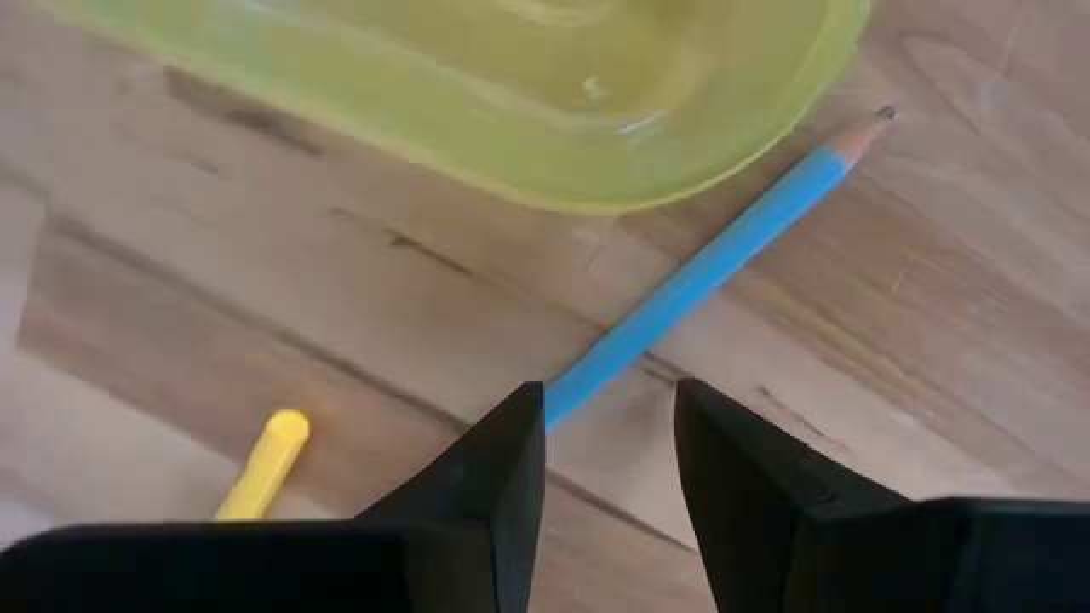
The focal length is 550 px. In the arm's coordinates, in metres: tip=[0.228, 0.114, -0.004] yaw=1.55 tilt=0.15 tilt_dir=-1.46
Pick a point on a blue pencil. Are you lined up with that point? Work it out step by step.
Blue pencil: pixel (716, 264)
Going straight down, the gripper lands at: (610, 378)
Gap right in the image ≈ 0.019 m
Gap up in the image ≈ 0.026 m
Image right, in the arm's axes = (cos(yaw), sin(yaw)) = (cos(1.55), sin(1.55)) = (0.021, 1.000)
Image up, in the arm's axes = (-sin(yaw), cos(yaw)) = (-1.000, 0.021)
Move = gap right * image right + gap up * image up = 0.019 * (0.021, 1.000) + 0.026 * (-1.000, 0.021) = (-0.026, 0.020) m
Target = tip + move = (0.228, 0.114) + (-0.026, 0.020) = (0.202, 0.134) m
Length of the move = sqrt((-0.026)^2 + 0.020^2) = 0.033 m
Lined up (within 0.02 m)? 0.033 >= 0.02, so no
